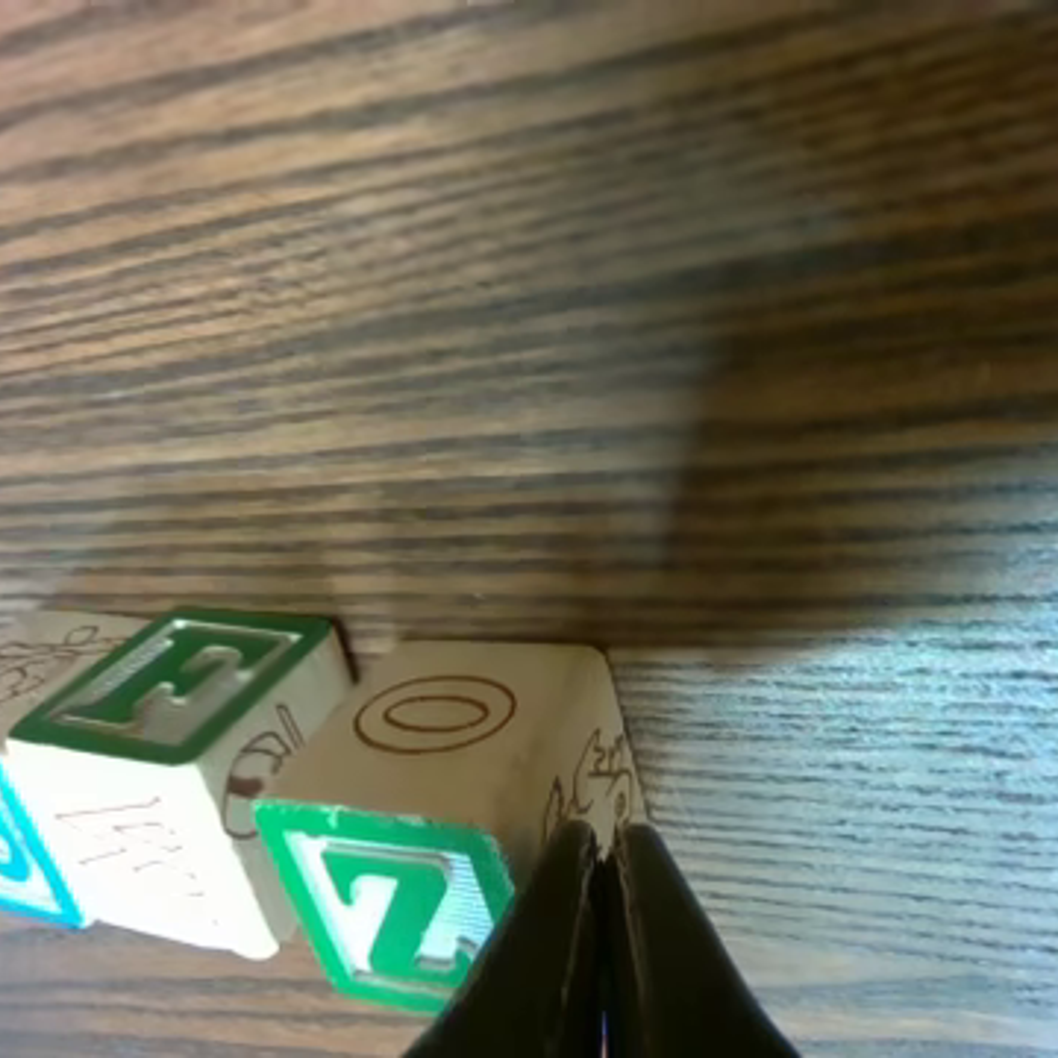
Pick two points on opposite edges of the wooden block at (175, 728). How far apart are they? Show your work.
Physical size ≈ 4.0 cm
Endpoints: (130, 926), (202, 611)
Apparent size = √((202 - 130)² + (926 - 611)²) = 323 px
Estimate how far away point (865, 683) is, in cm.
10.2
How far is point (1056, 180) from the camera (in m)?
0.075
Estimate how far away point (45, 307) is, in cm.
11.7
